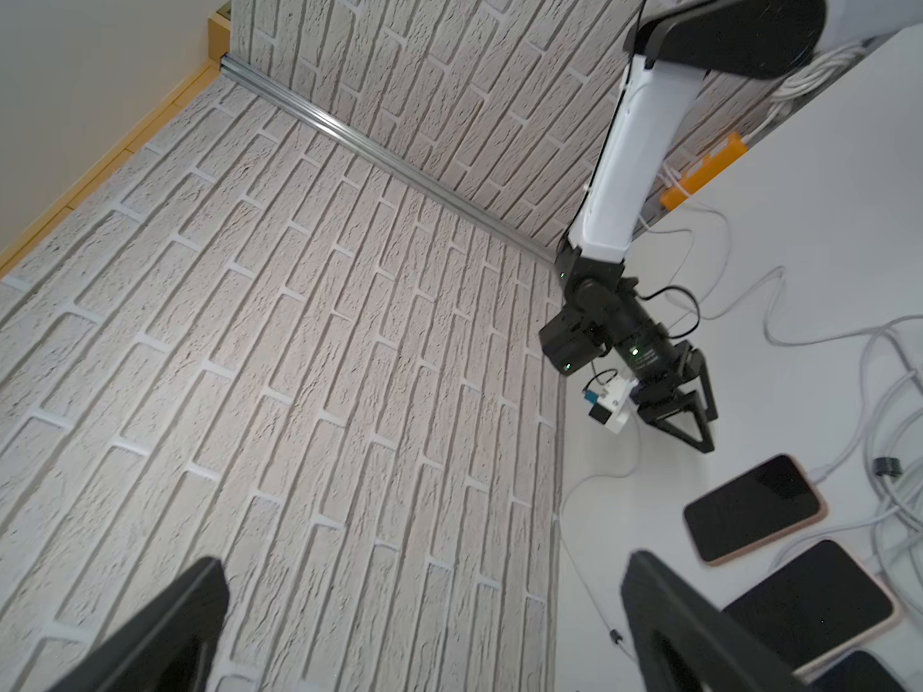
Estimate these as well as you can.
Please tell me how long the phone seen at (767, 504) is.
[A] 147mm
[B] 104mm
A

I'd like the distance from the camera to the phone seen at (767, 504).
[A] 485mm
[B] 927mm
A

